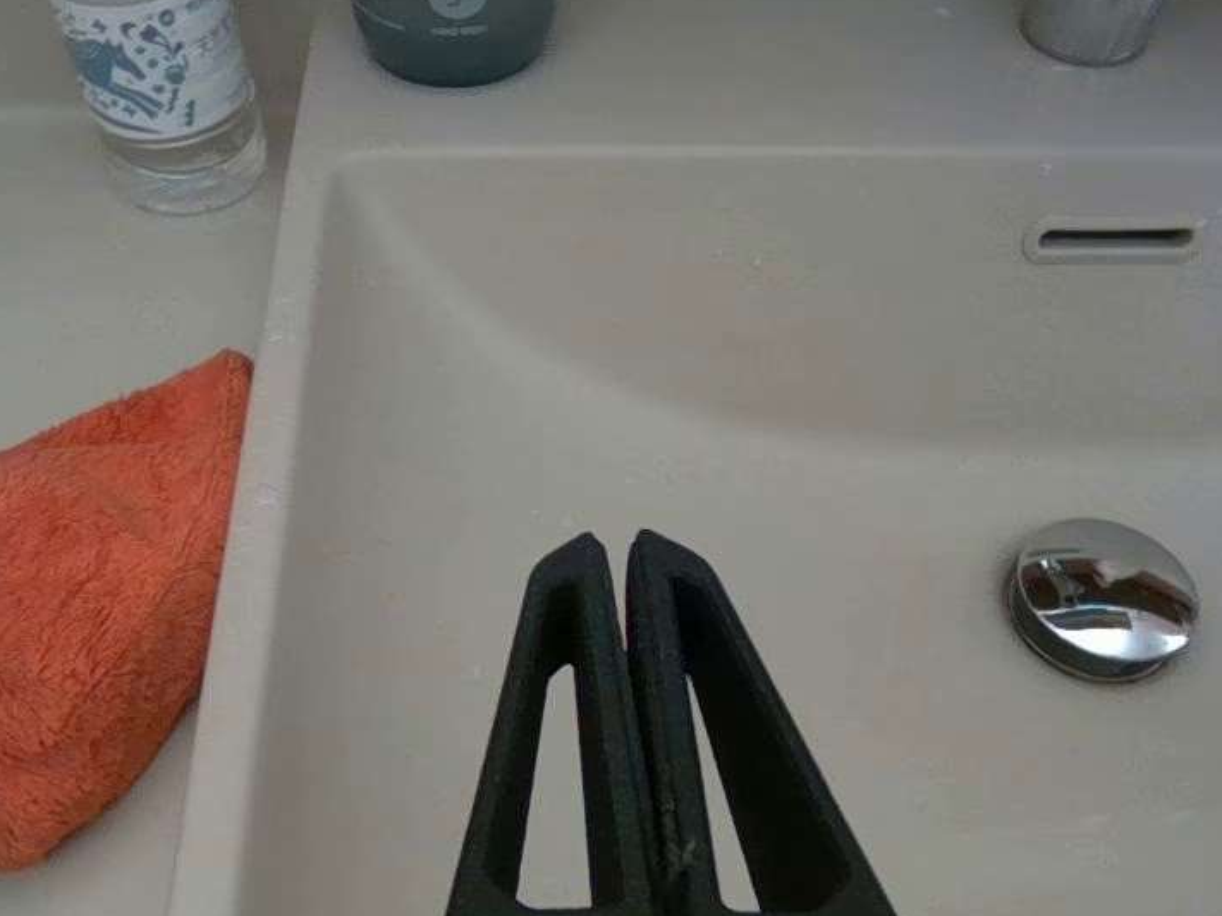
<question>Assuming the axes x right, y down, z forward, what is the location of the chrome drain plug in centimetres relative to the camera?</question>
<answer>(21.7, -1.2, 41.2)</answer>
